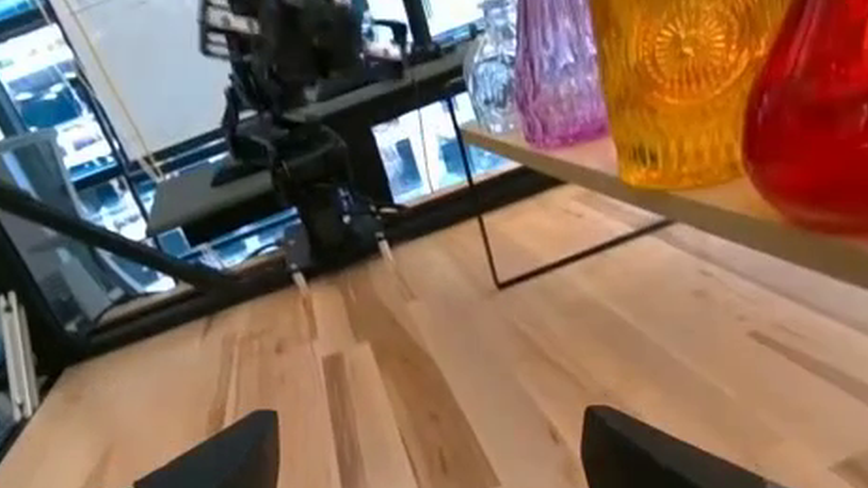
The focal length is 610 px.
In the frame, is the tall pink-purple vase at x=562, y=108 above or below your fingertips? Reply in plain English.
The tall pink-purple vase at x=562, y=108 appears above the fingertips in the frame.
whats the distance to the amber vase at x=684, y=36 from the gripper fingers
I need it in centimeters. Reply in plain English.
18 centimeters, roughly.
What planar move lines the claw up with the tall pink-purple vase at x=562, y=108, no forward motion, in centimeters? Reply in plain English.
The move is 9 centimeters right and 5 centimeters up.
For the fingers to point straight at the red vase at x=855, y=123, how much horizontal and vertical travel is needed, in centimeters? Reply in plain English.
I'd say 11 centimeters right and 5 centimeters up.
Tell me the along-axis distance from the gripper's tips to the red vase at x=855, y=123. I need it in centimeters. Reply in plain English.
That'd be 6 centimeters.
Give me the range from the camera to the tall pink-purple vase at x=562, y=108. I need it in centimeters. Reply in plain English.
The depth is 33 centimeters.
